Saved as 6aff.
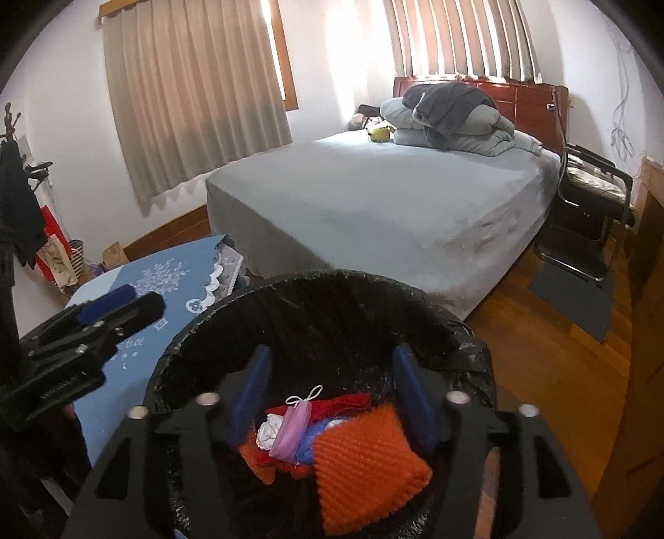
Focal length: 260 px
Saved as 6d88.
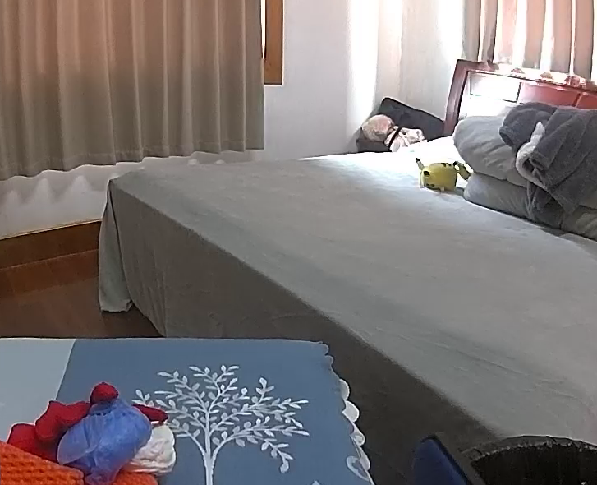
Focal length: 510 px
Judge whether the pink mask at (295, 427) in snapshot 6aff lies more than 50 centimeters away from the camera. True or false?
False
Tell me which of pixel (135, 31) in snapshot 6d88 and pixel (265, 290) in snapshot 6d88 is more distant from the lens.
It would be pixel (135, 31) in snapshot 6d88.
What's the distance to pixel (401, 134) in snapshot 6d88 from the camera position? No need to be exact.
That's 295 centimeters.
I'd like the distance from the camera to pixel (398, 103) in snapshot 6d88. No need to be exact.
It's about 315 centimeters away.
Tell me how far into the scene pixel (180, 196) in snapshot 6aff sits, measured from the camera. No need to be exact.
Close to 189 centimeters.
